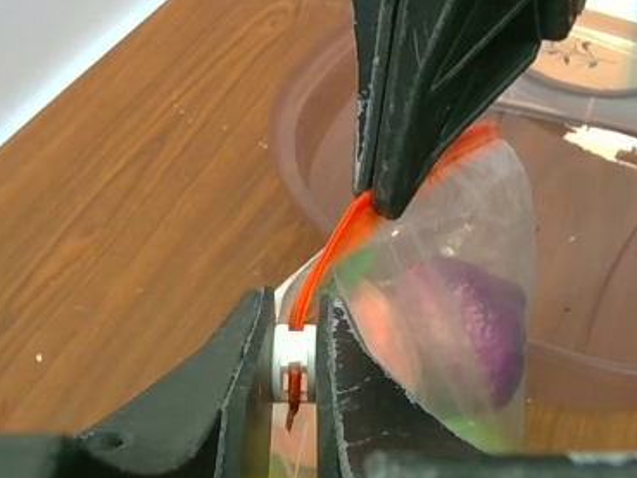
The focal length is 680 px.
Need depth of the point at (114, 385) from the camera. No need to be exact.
19in.
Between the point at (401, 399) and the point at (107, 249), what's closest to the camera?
The point at (401, 399).
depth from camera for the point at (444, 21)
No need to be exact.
7in.
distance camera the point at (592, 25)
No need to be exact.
27in.
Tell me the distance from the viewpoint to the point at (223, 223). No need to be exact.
23in.
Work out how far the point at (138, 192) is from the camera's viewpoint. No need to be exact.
24in.
